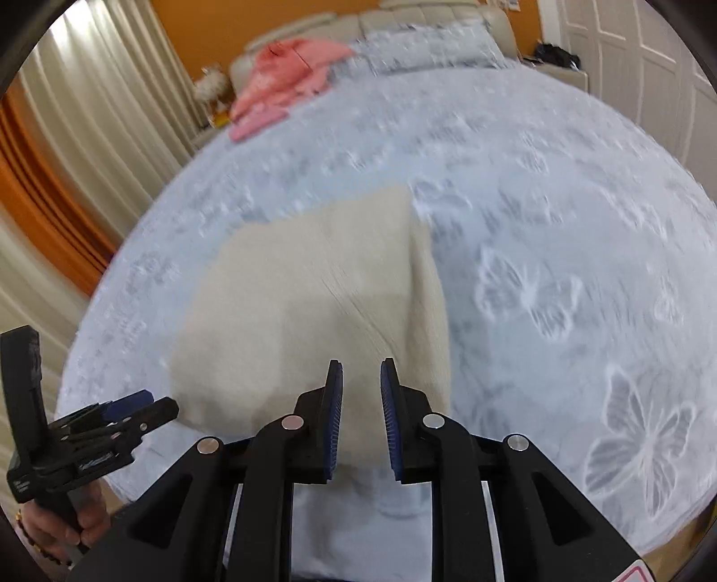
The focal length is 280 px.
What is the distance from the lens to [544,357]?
198 mm

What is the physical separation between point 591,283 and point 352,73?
4.602 ft

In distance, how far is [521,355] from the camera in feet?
0.677

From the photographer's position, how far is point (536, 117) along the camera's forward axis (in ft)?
1.488

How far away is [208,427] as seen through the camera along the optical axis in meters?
0.191

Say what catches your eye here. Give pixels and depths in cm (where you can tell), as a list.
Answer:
- cream padded headboard [368, 17]
- bed [559, 223]: 27.0 cm

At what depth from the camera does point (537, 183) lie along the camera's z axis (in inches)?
12.75

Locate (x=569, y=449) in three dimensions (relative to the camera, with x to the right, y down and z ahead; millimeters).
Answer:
(161, 114, 149)

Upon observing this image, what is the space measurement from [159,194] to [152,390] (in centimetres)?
168.7

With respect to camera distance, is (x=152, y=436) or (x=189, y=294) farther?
(x=189, y=294)

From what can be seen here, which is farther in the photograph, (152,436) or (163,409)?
(152,436)

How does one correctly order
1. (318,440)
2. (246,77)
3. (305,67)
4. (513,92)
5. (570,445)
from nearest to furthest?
(318,440) → (570,445) → (513,92) → (305,67) → (246,77)

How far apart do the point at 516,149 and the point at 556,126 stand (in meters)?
0.210

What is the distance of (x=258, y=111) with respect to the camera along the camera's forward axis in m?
1.003

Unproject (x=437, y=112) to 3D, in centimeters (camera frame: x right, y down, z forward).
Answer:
(18.2, -46.2, 54.8)

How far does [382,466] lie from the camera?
18.1 cm

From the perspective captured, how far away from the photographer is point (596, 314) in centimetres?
19.9

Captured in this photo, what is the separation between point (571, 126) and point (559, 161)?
0.759 feet
